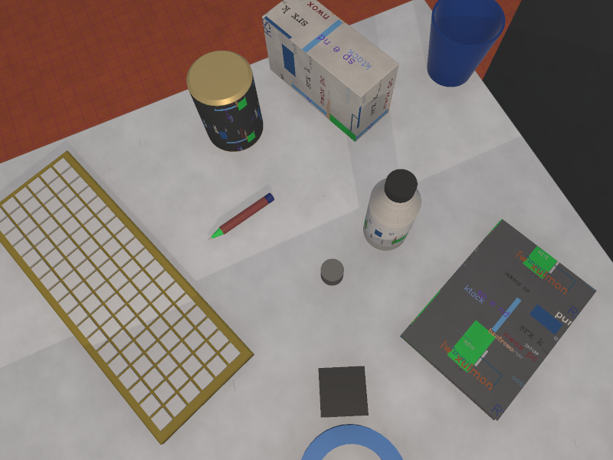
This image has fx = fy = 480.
In terms of distance to the camera, between the bottle at (x=391, y=210) and the cup at (x=463, y=29) the larger belongs to the cup.
In terms of distance to the camera, between pixel (x=86, y=27) and the keyboard at (x=119, y=296) the larger belongs to pixel (x=86, y=27).
Looking through the camera, the marker at (x=243, y=215) is about 577 millimetres away.
Pixel (x=98, y=264) has a depth from the camera of 556 millimetres.
The direct distance between the keyboard at (x=119, y=296) and the cup at (x=463, y=29) works out to 544 millimetres.
Between pixel (x=608, y=102) and pixel (x=116, y=340), the one closer to the camera is pixel (x=116, y=340).
Pixel (x=370, y=177) is at a depth of 601 millimetres.
